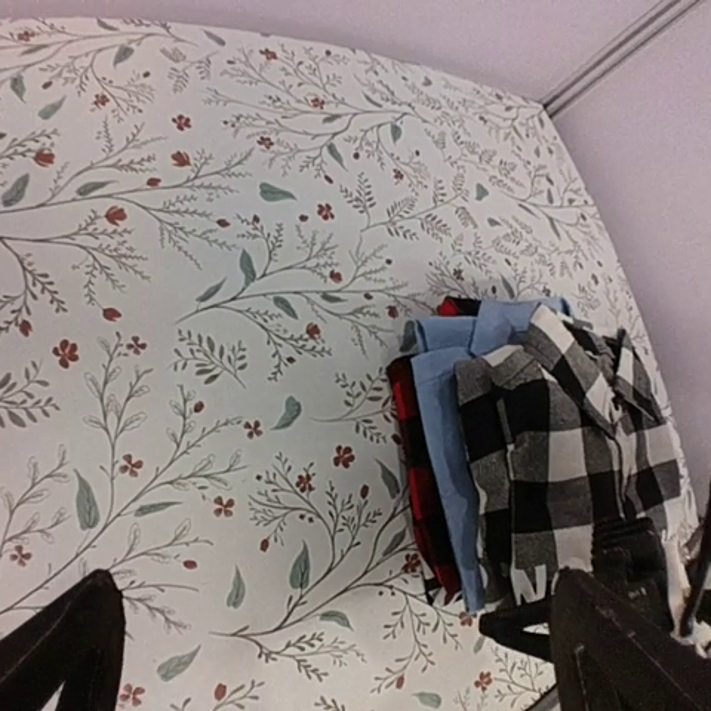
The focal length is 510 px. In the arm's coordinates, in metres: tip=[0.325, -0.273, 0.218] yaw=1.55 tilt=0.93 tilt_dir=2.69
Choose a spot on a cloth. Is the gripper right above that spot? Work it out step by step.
Cloth: pixel (427, 514)
Going straight down, the gripper lands at: (160, 552)
Error right in the image ~ 0.180 m
Error up in the image ~ 0.028 m
Image right, in the arm's axes = (cos(yaw), sin(yaw)) = (cos(1.55), sin(1.55)) = (0.021, 1.000)
Image up, in the arm's axes = (-sin(yaw), cos(yaw)) = (-1.000, 0.021)
Move = error right * image right + error up * image up = 0.180 * (0.021, 1.000) + 0.028 * (-1.000, 0.021) = (-0.024, 0.181) m
Target = tip + move = (0.325, -0.273) + (-0.024, 0.181) = (0.301, -0.092) m
Distance to move = sqrt((-0.024)**2 + 0.181**2) = 0.183 m
Lined up (within 0.02 m)? 0.183 >= 0.02, so no
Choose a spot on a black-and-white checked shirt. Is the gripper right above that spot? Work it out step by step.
Black-and-white checked shirt: pixel (566, 430)
Going straight down, the gripper lands at: (160, 552)
Error right in the image ~ 0.241 m
Error up in the image ~ 0.077 m
Image right, in the arm's axes = (cos(yaw), sin(yaw)) = (cos(1.55), sin(1.55)) = (0.021, 1.000)
Image up, in the arm's axes = (-sin(yaw), cos(yaw)) = (-1.000, 0.021)
Move = error right * image right + error up * image up = 0.241 * (0.021, 1.000) + 0.077 * (-1.000, 0.021) = (-0.072, 0.243) m
Target = tip + move = (0.325, -0.273) + (-0.072, 0.243) = (0.253, -0.030) m
Distance to move = sqrt((-0.072)**2 + 0.243**2) = 0.253 m
Lined up (within 0.02 m)? 0.253 >= 0.02, so no
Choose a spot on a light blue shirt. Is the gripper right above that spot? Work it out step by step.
Light blue shirt: pixel (448, 339)
Going straight down, the gripper lands at: (160, 552)
Error right in the image ~ 0.191 m
Error up in the image ~ 0.156 m
Image right, in the arm's axes = (cos(yaw), sin(yaw)) = (cos(1.55), sin(1.55)) = (0.021, 1.000)
Image up, in the arm's axes = (-sin(yaw), cos(yaw)) = (-1.000, 0.021)
Move = error right * image right + error up * image up = 0.191 * (0.021, 1.000) + 0.156 * (-1.000, 0.021) = (-0.152, 0.194) m
Target = tip + move = (0.325, -0.273) + (-0.152, 0.194) = (0.173, -0.079) m
Distance to move = sqrt((-0.152)**2 + 0.194**2) = 0.246 m
Lined up (within 0.02 m)? 0.246 >= 0.02, so no
